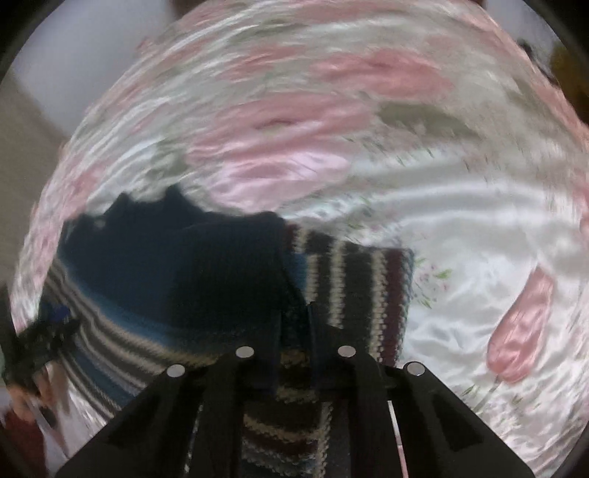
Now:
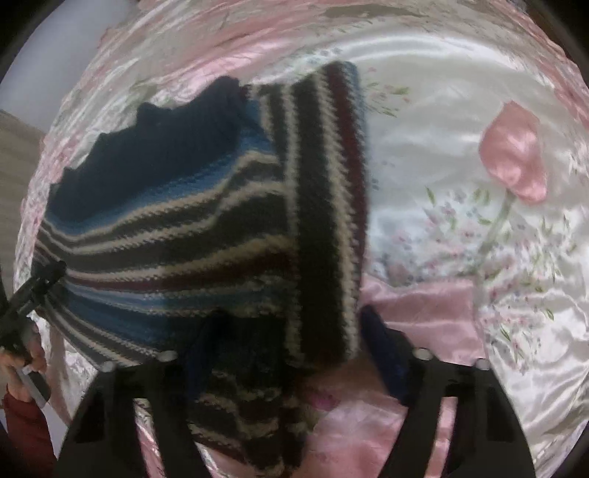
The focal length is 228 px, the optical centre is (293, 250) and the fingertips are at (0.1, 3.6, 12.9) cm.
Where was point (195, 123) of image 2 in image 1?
[230, 252]
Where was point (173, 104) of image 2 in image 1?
[206, 202]
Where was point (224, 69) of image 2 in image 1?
[267, 177]
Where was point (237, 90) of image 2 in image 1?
[284, 236]
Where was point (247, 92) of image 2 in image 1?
[293, 239]
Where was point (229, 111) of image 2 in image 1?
[273, 265]
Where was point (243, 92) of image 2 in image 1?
[290, 237]
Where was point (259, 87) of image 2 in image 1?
[307, 236]
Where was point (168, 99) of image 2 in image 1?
[199, 190]
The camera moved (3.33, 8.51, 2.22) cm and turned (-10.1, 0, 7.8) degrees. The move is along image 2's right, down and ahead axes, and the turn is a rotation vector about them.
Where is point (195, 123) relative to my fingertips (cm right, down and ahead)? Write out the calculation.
In image 1: (230, 252)
Lens distortion: too large to triangulate
Estimated depth: about 14.7 cm
Right of the camera: about -7.7 cm
Down from the camera: about -10.1 cm
Offset = (right, down, depth) - fingertips = (-7.7, -10.1, 14.7) - (0.1, 3.6, 12.9) = (-7.8, -13.7, 1.8) cm
If I closed now, would that point be between the fingertips? no
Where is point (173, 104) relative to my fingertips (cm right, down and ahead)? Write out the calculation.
In image 1: (206, 202)
Lens distortion: too large to triangulate
Estimated depth: about 18.4 cm
Right of the camera: about -13.0 cm
Down from the camera: about -16.0 cm
Offset = (right, down, depth) - fingertips = (-13.0, -16.0, 18.4) - (0.1, 3.6, 12.9) = (-13.1, -19.6, 5.5) cm
If I closed now, would that point be between the fingertips? no
